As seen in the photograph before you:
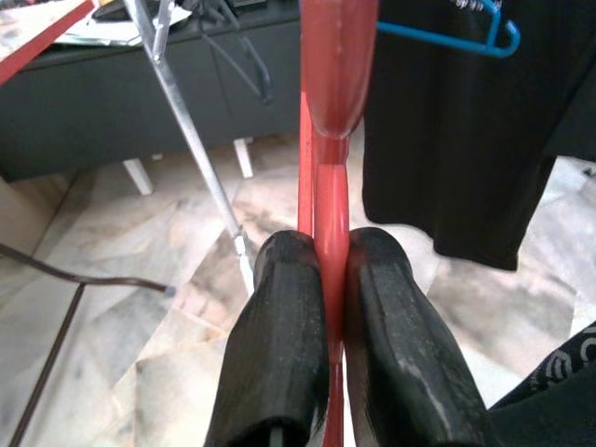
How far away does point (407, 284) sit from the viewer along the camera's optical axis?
0.224 ft

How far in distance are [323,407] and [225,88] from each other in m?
1.07

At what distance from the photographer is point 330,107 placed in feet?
0.22

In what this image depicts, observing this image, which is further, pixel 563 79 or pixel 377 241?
pixel 563 79

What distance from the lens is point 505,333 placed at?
83.1 cm

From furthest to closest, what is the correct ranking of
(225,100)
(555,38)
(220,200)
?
(225,100), (220,200), (555,38)

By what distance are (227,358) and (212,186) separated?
58.9 cm

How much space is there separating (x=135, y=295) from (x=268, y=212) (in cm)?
45.1

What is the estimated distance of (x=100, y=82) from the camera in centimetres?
96.9

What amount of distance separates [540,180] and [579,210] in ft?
1.85

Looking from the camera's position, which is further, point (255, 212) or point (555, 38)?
point (255, 212)

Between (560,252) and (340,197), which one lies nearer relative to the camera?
(340,197)

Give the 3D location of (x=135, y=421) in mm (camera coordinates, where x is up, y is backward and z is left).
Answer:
(-424, -802, 349)

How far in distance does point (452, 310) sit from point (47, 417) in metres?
0.94

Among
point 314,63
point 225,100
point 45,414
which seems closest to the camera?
point 314,63

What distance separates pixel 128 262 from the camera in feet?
3.70

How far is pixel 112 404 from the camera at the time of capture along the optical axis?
833 millimetres

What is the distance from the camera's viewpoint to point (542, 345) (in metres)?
0.81

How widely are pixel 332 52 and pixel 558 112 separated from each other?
60.1 centimetres

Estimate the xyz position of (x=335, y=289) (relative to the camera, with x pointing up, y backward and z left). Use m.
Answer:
(-0.014, -0.082, -0.008)

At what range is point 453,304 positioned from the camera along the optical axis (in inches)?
35.12

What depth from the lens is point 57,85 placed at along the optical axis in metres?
0.96

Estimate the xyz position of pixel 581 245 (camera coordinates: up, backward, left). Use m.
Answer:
(-0.058, -0.963, -0.728)
